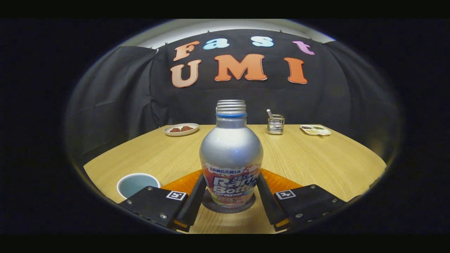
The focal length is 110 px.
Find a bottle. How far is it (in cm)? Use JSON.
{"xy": [232, 153], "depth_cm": 9.3}
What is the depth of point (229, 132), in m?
0.101
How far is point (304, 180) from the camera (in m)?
0.190
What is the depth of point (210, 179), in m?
0.107
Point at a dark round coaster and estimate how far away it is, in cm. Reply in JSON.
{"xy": [208, 202], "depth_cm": 14.9}
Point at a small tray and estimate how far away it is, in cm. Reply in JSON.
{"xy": [313, 129], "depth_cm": 51.7}
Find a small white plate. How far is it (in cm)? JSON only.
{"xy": [177, 134], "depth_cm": 58.8}
